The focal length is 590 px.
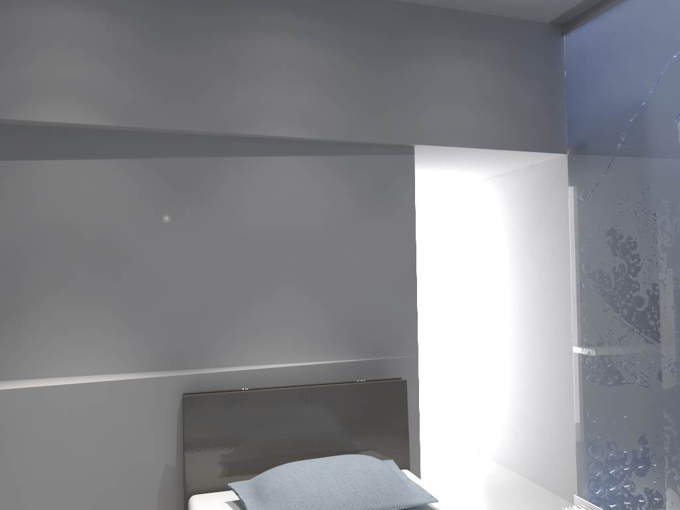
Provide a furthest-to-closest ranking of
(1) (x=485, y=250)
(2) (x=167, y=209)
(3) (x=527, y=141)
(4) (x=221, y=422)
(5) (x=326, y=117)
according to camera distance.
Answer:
1. (1) (x=485, y=250)
2. (3) (x=527, y=141)
3. (5) (x=326, y=117)
4. (2) (x=167, y=209)
5. (4) (x=221, y=422)

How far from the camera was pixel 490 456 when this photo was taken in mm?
4195

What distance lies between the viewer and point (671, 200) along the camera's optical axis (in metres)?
2.67

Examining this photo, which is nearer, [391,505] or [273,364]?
[391,505]

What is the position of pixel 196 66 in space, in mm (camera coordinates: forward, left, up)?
(2719, 664, 872)

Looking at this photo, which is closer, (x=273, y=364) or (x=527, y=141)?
(x=273, y=364)

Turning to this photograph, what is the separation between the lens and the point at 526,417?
12.4 ft

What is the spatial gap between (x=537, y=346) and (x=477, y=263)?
2.91 feet

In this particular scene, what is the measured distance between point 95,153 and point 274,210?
2.77 feet

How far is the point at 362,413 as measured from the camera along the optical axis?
273 centimetres

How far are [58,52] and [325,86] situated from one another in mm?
1206

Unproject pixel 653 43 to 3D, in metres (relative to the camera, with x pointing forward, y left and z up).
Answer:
(2.77, -1.47, 0.99)

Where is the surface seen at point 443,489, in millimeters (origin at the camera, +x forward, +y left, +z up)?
(3613, -634, -1440)

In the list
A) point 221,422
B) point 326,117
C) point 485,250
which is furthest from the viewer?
point 485,250

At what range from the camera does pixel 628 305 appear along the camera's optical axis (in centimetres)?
292

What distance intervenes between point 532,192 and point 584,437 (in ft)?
4.86

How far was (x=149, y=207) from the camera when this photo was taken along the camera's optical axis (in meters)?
2.70

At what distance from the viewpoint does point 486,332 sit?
13.9ft

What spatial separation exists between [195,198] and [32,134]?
74 centimetres

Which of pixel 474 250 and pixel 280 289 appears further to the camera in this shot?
pixel 474 250

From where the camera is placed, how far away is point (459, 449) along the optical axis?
175 inches

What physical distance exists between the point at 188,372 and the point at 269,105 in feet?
4.27

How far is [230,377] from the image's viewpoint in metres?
2.67
